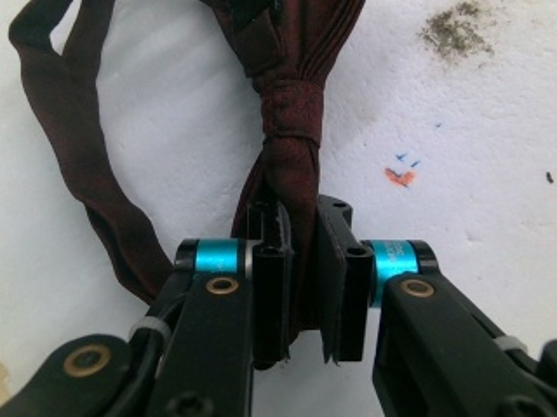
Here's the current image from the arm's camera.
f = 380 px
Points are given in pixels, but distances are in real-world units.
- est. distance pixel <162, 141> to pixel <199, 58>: 0.031 metres.
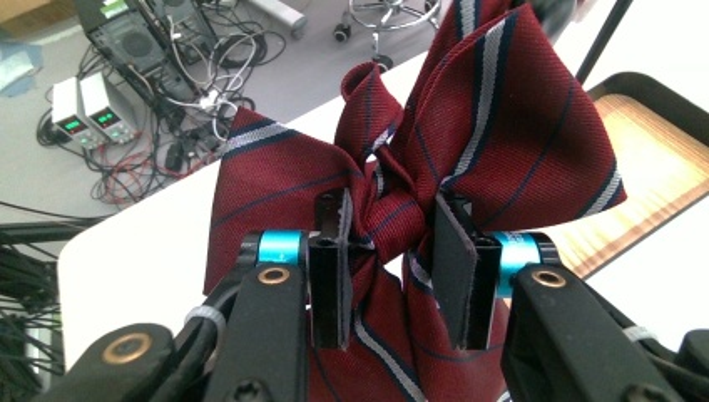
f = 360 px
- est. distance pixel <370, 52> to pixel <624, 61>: 1.100 metres.
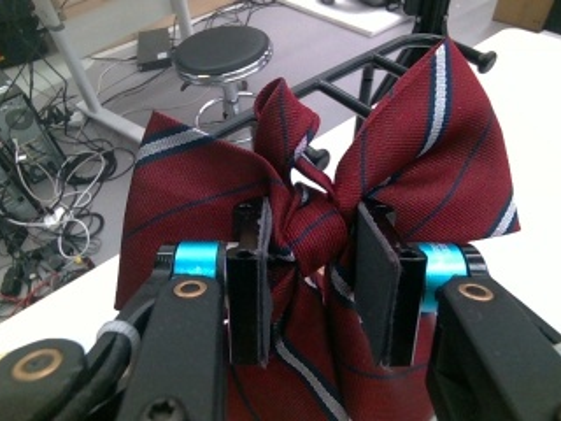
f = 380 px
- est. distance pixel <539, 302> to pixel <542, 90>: 0.345 metres.
